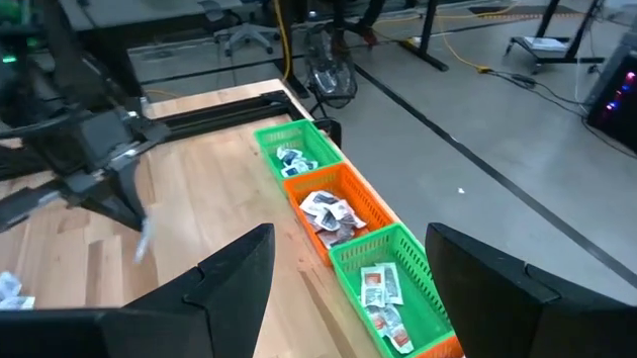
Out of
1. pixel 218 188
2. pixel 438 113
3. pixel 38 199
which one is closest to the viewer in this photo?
pixel 38 199

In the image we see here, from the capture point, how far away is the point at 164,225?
518mm

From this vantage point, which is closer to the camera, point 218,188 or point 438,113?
point 218,188

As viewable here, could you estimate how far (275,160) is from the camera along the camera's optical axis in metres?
0.629

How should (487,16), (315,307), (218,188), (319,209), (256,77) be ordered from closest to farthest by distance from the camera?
1. (315,307)
2. (319,209)
3. (218,188)
4. (256,77)
5. (487,16)

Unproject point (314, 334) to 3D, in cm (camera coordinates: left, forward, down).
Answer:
(0.4, 39.2, 18.6)

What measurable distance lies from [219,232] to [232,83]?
7.974 ft

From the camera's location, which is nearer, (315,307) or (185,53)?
(315,307)

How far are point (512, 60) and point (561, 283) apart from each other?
3.707m

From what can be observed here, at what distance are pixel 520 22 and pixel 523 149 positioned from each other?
271.4 centimetres

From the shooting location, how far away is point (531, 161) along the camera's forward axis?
198.6 cm

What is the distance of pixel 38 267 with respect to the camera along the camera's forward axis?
459 mm

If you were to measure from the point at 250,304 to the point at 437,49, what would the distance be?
3.714 metres

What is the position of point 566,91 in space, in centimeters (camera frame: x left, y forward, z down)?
(-203.1, 261.8, -71.5)

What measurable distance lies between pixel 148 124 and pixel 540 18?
4983mm

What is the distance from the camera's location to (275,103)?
30.28 inches

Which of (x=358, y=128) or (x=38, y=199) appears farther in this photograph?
(x=358, y=128)

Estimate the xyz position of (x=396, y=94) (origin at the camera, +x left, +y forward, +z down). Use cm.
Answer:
(-62.8, 260.9, -67.5)

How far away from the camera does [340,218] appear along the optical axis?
1.619 ft

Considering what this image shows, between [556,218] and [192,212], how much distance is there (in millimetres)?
1797

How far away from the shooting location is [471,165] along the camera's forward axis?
6.395 feet

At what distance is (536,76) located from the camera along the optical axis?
2.817 m

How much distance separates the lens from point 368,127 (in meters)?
2.245
